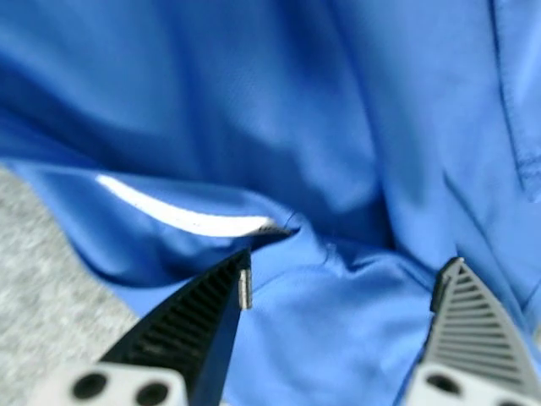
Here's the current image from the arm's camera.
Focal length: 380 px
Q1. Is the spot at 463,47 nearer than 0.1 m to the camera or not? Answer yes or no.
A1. no

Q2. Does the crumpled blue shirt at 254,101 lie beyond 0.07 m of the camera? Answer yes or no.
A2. yes

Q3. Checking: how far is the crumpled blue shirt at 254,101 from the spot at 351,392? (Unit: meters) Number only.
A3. 0.136

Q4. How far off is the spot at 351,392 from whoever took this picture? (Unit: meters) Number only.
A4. 0.176

